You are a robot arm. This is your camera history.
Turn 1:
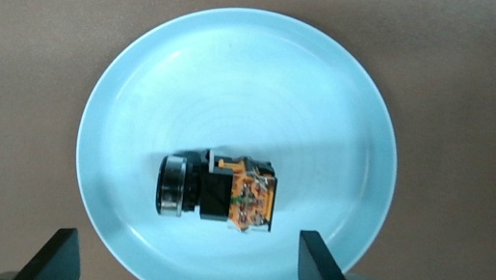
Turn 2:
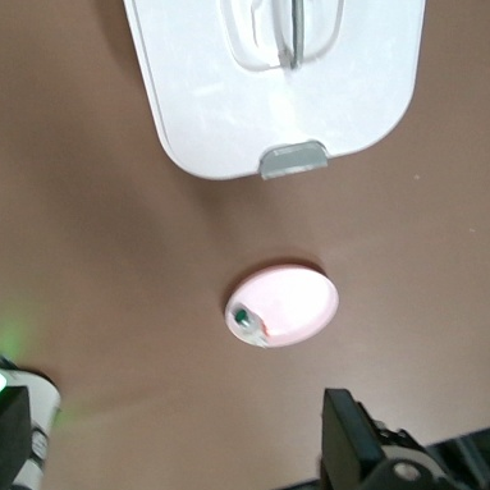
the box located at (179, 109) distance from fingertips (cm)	31
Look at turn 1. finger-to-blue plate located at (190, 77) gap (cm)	10
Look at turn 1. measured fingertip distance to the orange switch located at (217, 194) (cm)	5
